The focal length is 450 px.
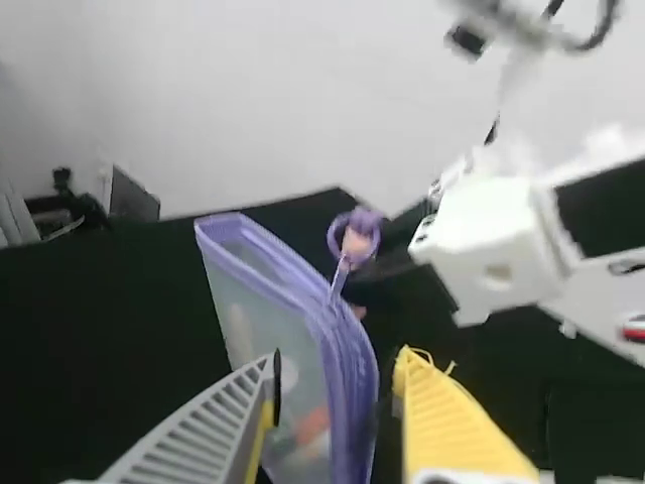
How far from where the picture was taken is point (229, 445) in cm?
8.6

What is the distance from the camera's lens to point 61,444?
1.118ft

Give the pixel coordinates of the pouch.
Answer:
(272,312)

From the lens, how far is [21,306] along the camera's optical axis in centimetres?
48.1

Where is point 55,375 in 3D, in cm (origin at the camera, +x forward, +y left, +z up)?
(41.3, 24.1, -12.2)

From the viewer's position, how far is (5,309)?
1.544 feet

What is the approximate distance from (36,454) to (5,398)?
3.35 inches

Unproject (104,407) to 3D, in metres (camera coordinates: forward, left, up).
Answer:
(0.385, 0.184, -0.141)

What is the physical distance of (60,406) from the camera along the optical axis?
380 mm

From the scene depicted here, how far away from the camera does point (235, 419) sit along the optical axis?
0.301ft

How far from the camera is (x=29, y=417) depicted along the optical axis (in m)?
0.366

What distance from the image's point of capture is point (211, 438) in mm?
86
